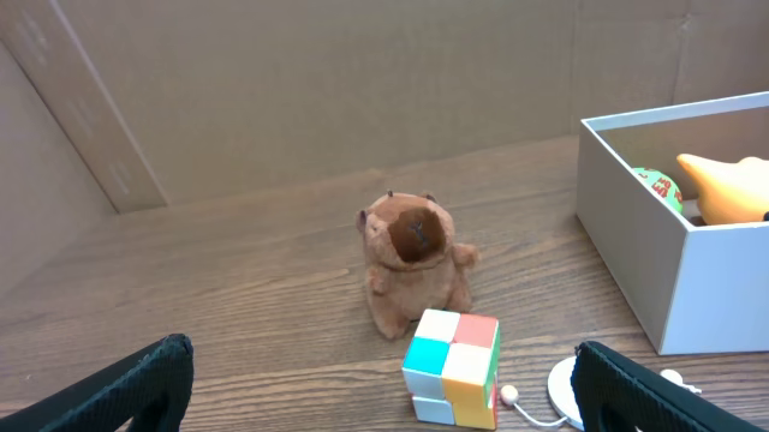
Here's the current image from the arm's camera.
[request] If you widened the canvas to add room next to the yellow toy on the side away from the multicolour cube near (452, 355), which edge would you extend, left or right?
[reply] Right.
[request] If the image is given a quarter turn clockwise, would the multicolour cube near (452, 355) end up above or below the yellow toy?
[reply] Above.
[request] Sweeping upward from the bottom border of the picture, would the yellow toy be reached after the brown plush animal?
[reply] Yes.
